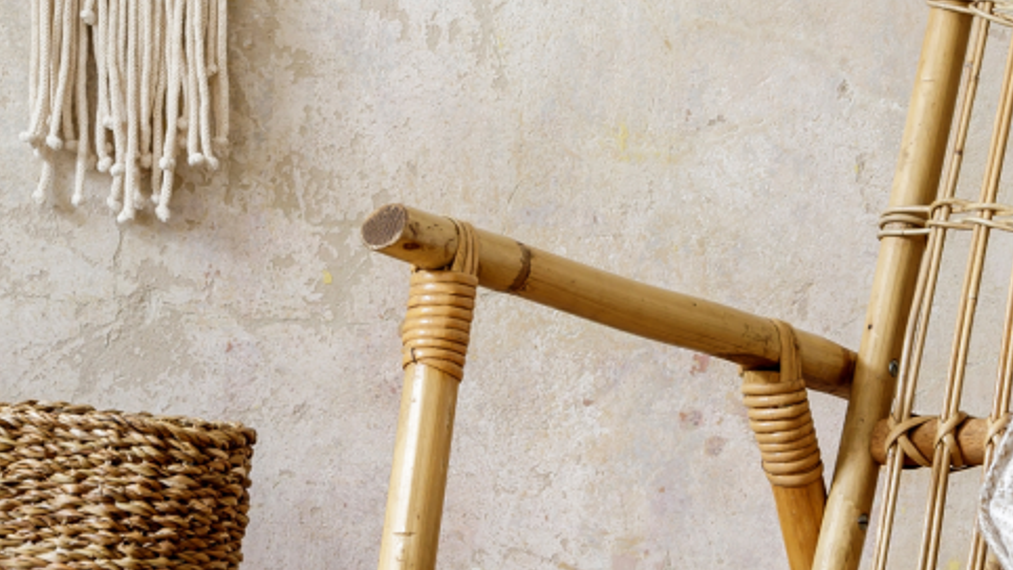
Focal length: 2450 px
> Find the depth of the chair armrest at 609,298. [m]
1.54
